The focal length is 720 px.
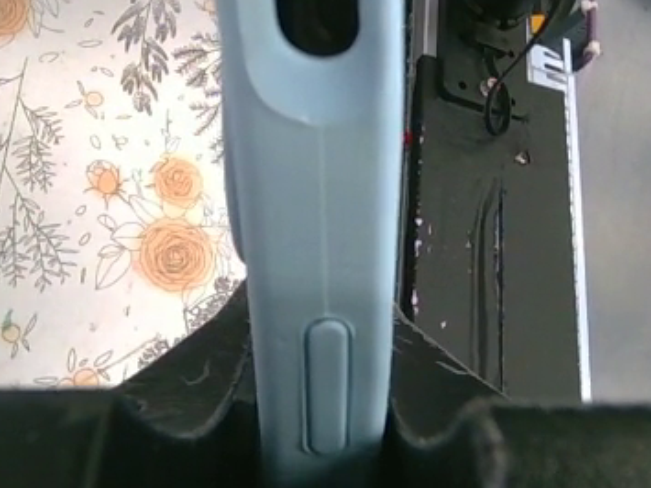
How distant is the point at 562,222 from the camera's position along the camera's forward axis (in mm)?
487

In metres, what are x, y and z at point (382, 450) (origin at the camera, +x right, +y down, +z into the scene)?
(0.006, 0.022, 0.080)

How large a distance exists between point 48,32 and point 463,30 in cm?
27.5

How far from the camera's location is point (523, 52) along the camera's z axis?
1.676 ft

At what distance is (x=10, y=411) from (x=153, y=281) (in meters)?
0.346

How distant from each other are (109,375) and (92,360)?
0.011 m

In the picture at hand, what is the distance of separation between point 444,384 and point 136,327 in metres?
0.299

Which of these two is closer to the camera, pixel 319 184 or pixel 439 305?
pixel 319 184

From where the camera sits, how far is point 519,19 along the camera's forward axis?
507mm

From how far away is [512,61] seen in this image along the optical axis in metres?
0.504

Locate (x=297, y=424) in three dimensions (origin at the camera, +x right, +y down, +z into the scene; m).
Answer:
(-0.003, 0.018, 0.075)

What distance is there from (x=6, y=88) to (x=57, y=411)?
0.378 metres

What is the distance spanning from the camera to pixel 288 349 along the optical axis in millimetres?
70

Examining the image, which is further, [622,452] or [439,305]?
[439,305]

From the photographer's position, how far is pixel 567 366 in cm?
45.5

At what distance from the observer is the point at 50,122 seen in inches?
14.72

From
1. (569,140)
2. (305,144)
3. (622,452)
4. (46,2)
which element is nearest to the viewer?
(622,452)

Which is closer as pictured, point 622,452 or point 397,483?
point 622,452

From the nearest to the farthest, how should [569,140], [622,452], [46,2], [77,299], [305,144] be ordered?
[622,452], [305,144], [77,299], [46,2], [569,140]

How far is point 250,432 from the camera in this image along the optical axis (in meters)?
0.085

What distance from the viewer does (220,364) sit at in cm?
9.1

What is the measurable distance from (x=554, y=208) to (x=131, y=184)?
281 millimetres

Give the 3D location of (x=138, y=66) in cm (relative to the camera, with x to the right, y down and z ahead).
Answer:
(-10.7, -10.1, 40.2)
